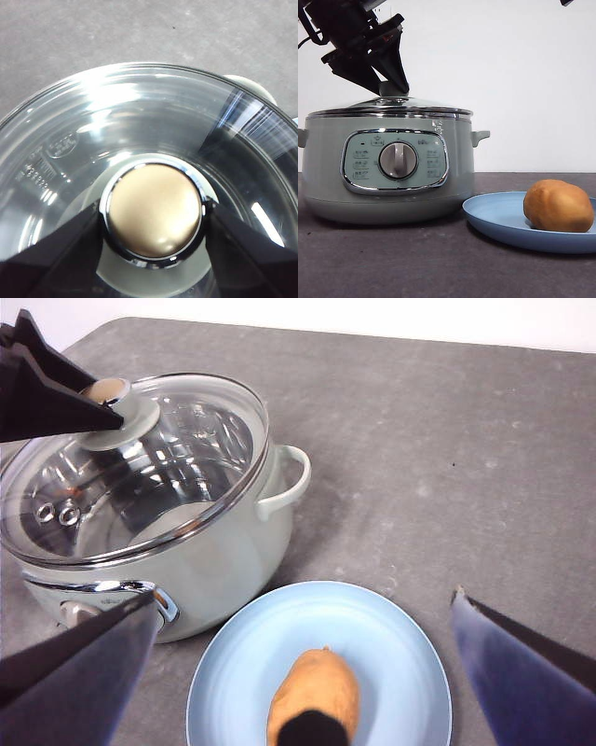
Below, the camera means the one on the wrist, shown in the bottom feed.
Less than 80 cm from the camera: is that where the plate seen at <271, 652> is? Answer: Yes.
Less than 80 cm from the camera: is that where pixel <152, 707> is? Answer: Yes.
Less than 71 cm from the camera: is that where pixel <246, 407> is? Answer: Yes.
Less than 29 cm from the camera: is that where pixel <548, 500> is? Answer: No.
